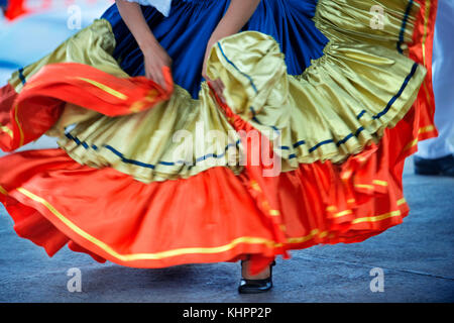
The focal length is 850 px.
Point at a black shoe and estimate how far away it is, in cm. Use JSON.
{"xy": [256, 283], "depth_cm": 286.8}
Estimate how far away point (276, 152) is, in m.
2.72
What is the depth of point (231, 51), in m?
2.62
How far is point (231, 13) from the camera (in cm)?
291.4
